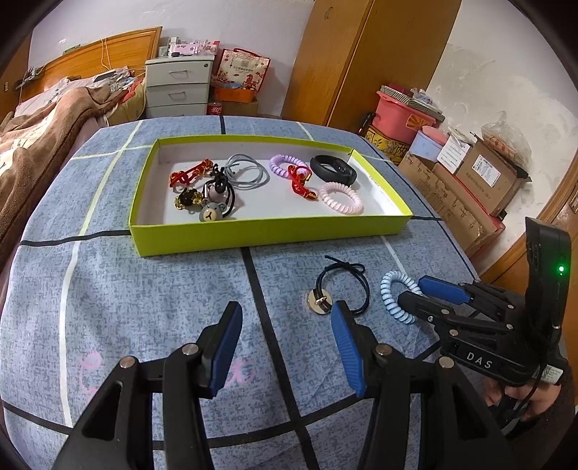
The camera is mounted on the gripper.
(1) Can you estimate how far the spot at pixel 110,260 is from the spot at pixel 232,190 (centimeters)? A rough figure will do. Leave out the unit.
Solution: 13
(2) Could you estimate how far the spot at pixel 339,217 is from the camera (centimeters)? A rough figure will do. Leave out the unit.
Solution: 18
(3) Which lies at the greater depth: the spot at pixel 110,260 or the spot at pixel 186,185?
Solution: spot at pixel 186,185
